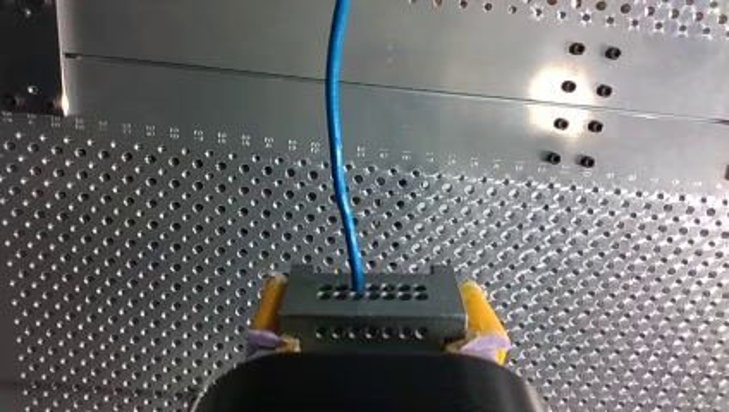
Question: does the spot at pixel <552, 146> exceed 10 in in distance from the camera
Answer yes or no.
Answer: Yes

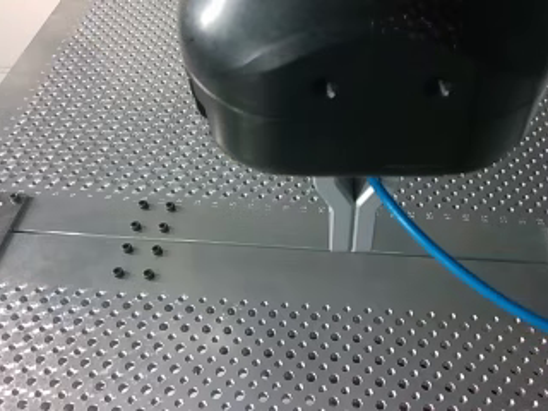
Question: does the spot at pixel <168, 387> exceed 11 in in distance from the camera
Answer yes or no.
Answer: Yes

